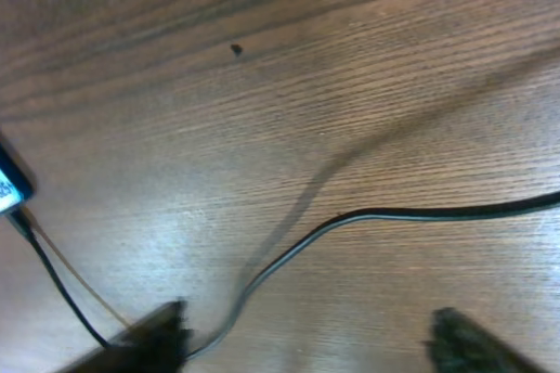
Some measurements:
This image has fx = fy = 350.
In gripper-forward terms, how far away is the phone from the tips? Answer in centimeters. Number only.
14.7

In the left-right direction, how far is the phone from the fingers? Answer in centimeters. Number only. Count right as positive.
-21.5

